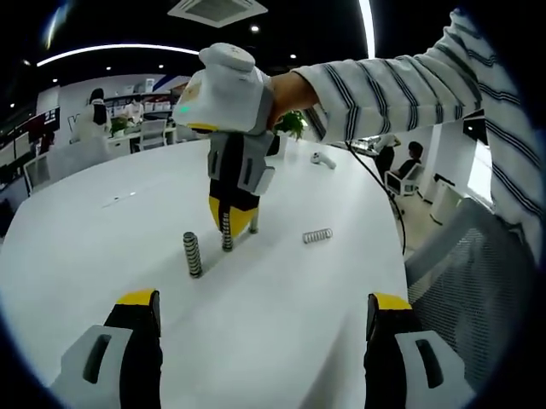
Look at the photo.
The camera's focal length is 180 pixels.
A string stretched from pixel (335,101) to pixel (221,326) would measure 10 inches.
Of pixel (149,135) and pixel (271,229), the one with the larger depth is pixel (149,135).
Looking through the camera, pixel (158,133) is about 94 inches away.
Pixel (335,101) is at a depth of 6 inches.
